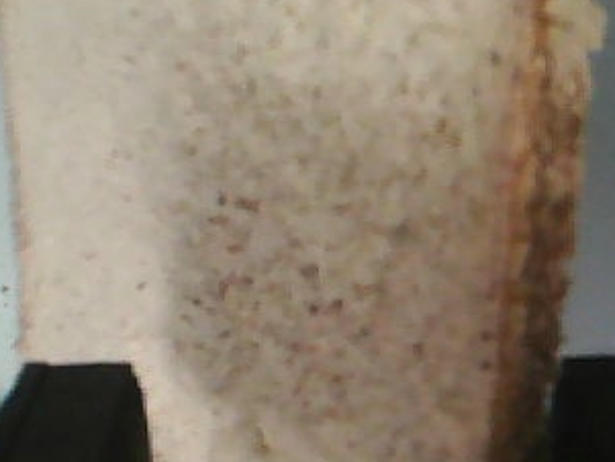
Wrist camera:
Estimate how far from the lens the spot at column 442, row 115 is. Tell me briefly. Answer: I'd say 10.9 centimetres.
how far is the spot at column 254, row 389 from the spot at column 27, row 321 in real life
Tell me briefly. Answer: approx 6.0 centimetres
Compared with the spot at column 254, row 389, is the spot at column 45, row 356 farther from the camera? Answer: yes
Calculate the distance from the spot at column 376, row 291 to the spot at column 45, row 356. Tell me briefly. Answer: Around 8.0 centimetres, point to point.
Any idea how far the spot at column 515, row 240 is from the spot at column 103, row 217? Tell me briefly. Answer: My estimate is 7.4 centimetres.
Depth estimate for the spot at column 376, row 291, please. Tell me briefly. Answer: I'd say 11.9 centimetres.
Estimate the camera's range to the spot at column 103, row 217. Tell me briefly. Answer: Somewhere near 15.7 centimetres.
